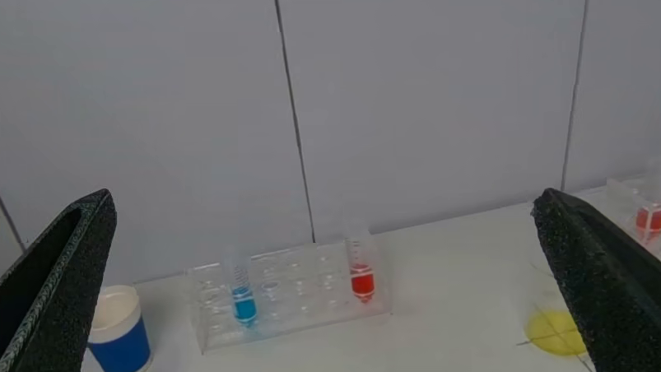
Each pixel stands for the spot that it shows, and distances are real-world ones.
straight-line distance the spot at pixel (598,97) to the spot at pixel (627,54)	2.5 in
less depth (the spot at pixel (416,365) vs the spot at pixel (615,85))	the spot at pixel (416,365)
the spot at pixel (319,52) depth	26.5 in
